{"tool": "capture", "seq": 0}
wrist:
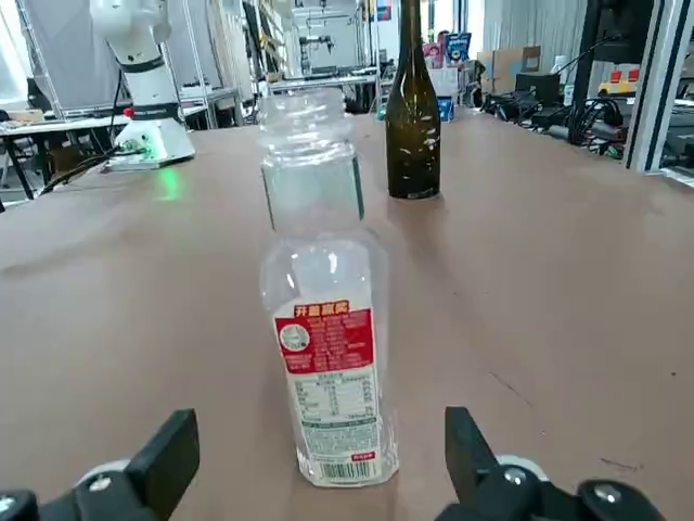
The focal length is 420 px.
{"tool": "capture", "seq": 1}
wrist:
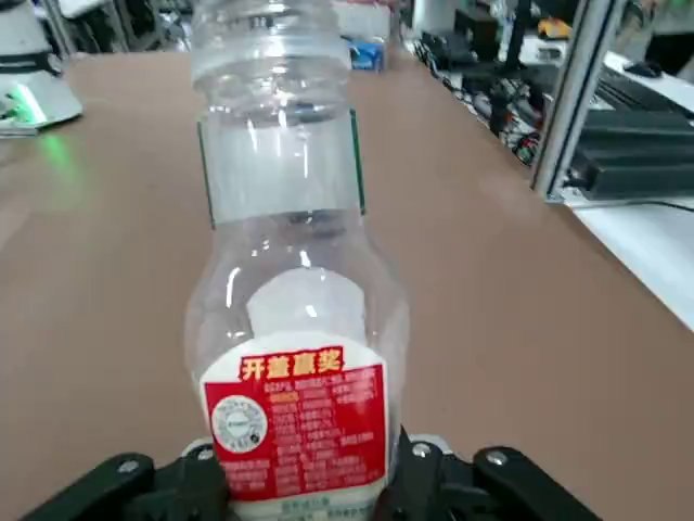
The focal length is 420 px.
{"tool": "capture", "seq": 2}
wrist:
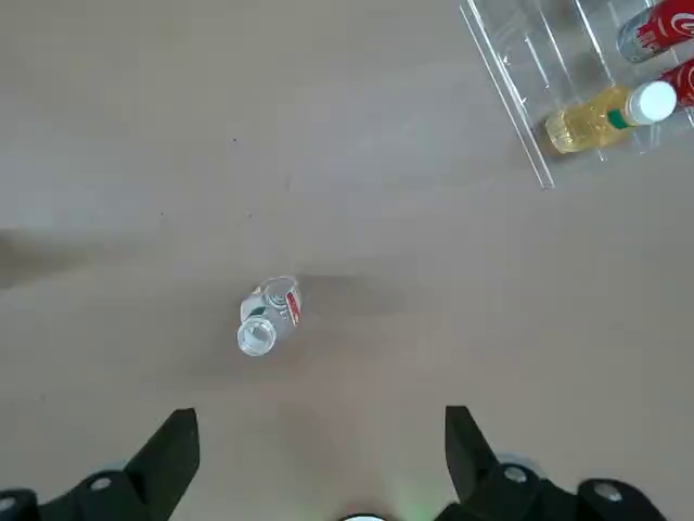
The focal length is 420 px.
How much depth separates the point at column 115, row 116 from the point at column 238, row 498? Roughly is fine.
4 inches

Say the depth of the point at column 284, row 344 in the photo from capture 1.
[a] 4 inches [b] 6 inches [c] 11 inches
[a]

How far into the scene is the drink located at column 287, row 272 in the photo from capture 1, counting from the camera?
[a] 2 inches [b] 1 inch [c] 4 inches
[c]

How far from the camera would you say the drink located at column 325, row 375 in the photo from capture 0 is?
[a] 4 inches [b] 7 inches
[b]

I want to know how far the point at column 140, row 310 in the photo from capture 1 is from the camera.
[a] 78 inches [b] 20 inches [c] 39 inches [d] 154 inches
[b]

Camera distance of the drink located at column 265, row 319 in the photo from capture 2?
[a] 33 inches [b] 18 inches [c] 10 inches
[b]

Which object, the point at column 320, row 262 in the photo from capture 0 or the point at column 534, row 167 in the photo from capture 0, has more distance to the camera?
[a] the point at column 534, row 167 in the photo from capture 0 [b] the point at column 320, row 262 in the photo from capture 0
[a]

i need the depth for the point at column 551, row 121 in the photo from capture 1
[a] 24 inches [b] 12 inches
[a]

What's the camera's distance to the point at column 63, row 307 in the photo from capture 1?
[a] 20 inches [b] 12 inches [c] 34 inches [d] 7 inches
[a]

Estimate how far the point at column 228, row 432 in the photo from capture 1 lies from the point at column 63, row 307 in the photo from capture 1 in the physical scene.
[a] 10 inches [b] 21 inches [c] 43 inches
[b]

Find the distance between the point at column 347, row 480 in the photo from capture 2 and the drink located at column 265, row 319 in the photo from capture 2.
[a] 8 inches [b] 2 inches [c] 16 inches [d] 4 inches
[c]

